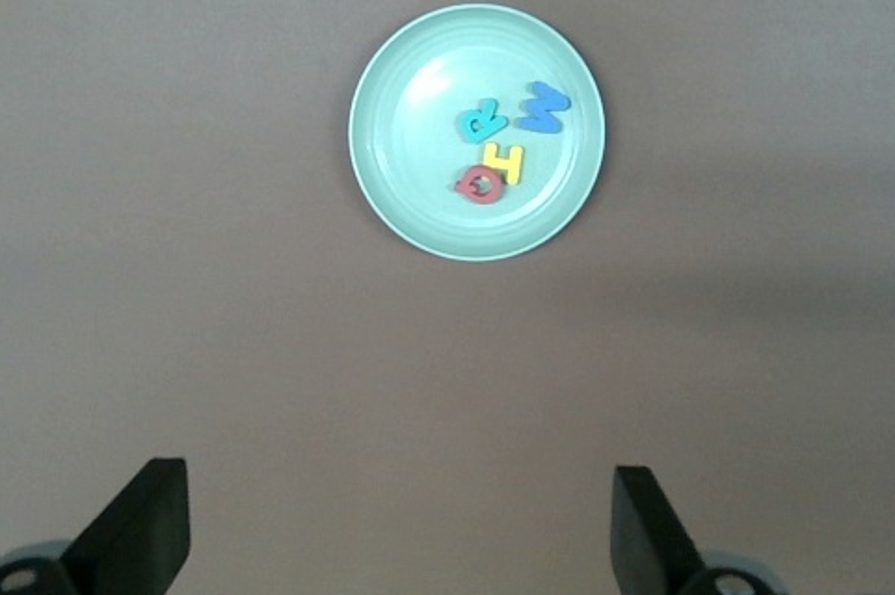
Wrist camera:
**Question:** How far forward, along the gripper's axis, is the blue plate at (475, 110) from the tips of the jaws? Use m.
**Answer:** 0.422 meters

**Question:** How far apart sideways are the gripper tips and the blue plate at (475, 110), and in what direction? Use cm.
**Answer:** Right 3.2 centimeters

